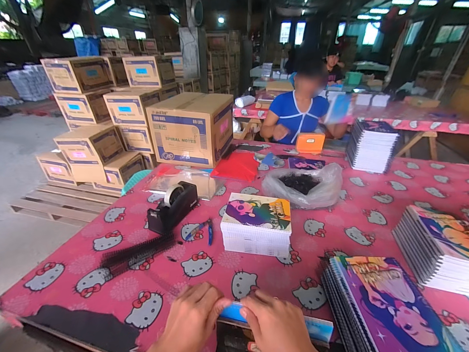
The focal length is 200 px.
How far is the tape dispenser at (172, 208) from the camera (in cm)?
72.5
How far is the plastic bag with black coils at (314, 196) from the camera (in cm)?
84.1
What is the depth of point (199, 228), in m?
0.69
